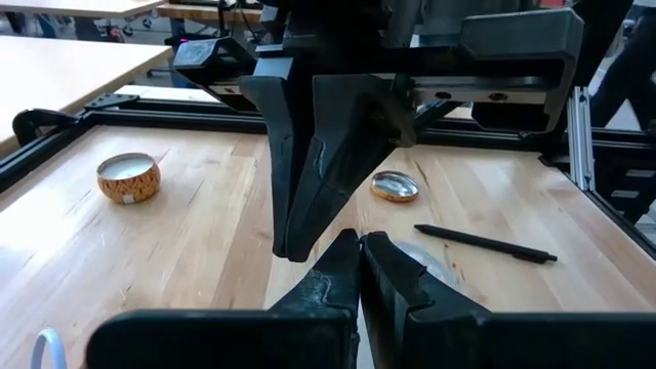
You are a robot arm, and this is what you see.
the spot at (477,68) depth from viewpoint = 0.120 m
farther item, the spot at (34,178) vs the spot at (360,79) = the spot at (34,178)
the spot at (249,57) distance from viewpoint = 0.174 m
the spot at (32,233) range from camera = 0.324 m
the spot at (230,159) distance from viewpoint = 0.458 m
distance camera to the spot at (581,181) = 0.460 m
